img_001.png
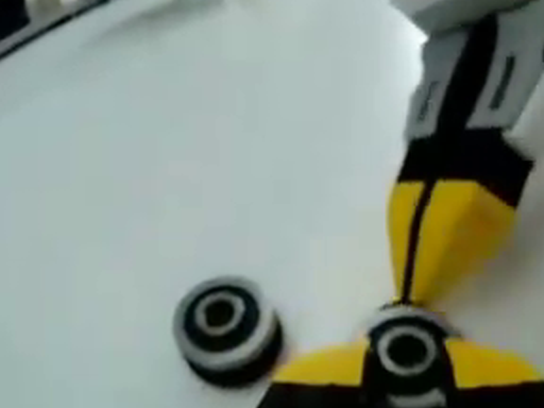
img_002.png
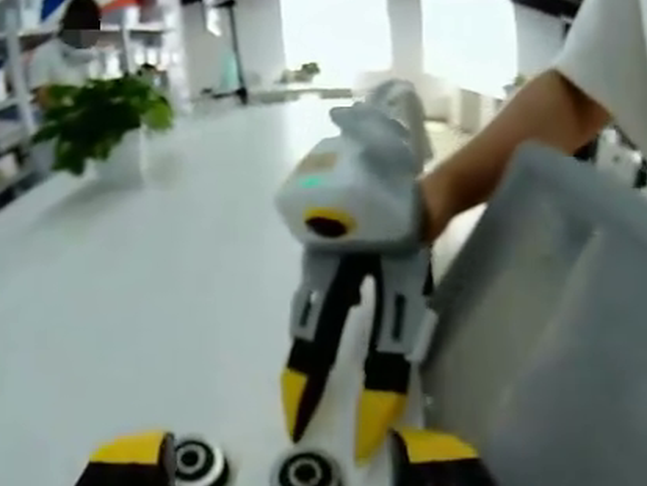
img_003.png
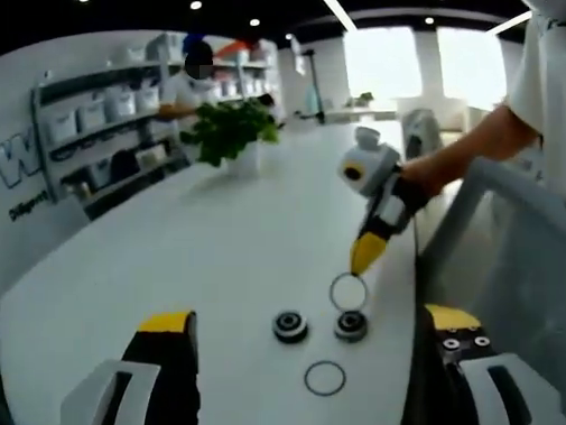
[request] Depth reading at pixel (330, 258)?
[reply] It's roughly 39.2 cm from the lens.
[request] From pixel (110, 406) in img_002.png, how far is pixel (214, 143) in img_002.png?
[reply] Just about 90.0 cm.
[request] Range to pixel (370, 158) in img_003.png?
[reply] Depth: 27.7 cm.
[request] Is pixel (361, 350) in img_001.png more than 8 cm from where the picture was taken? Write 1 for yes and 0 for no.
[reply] 1
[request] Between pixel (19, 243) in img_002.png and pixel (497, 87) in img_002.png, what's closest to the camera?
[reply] Pixel (19, 243) in img_002.png, by the look of it.
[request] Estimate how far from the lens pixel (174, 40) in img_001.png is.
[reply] The depth is 54.0 cm.
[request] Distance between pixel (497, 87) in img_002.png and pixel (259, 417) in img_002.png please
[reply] That's roughly 560.6 cm.
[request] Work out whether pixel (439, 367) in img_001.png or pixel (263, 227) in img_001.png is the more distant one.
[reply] Pixel (263, 227) in img_001.png lies farther out.
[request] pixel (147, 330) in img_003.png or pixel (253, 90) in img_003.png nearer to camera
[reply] The closer one is pixel (147, 330) in img_003.png.
